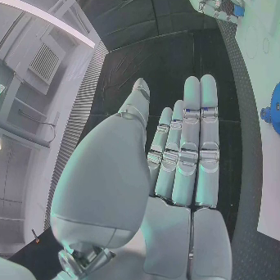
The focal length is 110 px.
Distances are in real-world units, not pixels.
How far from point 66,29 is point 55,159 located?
1.434 metres

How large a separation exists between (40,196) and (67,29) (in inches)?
77.66

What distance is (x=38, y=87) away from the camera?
1.335 metres

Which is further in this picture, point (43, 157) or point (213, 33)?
point (43, 157)

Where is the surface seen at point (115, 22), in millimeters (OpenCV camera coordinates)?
(-244, -1011, 908)

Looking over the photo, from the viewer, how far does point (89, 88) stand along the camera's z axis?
1.199 m

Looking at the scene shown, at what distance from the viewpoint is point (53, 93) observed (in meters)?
1.636

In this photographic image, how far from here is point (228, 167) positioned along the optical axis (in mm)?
552

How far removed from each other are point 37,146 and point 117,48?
1752 mm

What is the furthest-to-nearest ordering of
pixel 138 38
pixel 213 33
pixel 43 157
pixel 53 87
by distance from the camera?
pixel 53 87, pixel 43 157, pixel 138 38, pixel 213 33

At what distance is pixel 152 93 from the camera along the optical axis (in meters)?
0.830

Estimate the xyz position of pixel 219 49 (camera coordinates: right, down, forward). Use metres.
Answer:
(0.697, -0.599, 0.686)

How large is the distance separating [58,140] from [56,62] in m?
1.322

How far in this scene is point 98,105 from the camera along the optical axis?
104.9 cm

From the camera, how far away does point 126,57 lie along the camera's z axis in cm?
105.6

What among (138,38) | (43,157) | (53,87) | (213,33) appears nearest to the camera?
(213,33)

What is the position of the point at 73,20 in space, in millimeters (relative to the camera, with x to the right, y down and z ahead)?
(-1370, -2009, 1506)

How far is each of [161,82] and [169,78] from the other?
69 millimetres

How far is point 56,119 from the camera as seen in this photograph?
1378 mm

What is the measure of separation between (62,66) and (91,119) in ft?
5.174

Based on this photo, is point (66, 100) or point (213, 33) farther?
point (66, 100)

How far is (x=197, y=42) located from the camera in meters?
0.786

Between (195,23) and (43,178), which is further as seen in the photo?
(43,178)
